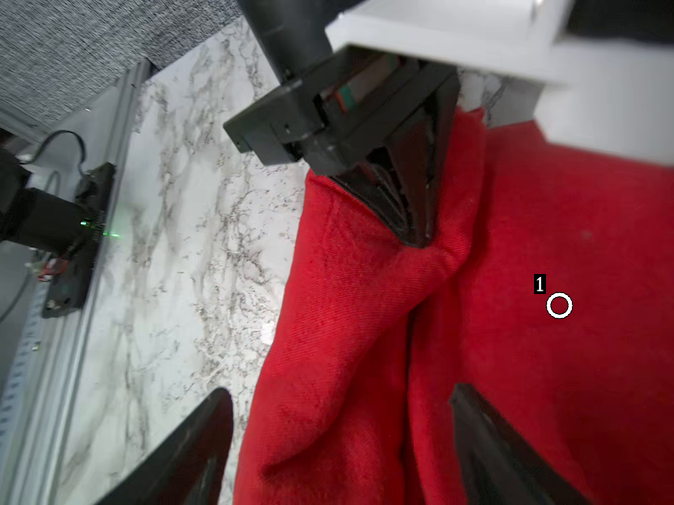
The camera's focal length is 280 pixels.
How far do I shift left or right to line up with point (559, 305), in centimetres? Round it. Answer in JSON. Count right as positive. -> {"right_cm": 10}
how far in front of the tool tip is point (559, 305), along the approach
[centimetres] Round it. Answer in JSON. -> {"value_cm": 5}
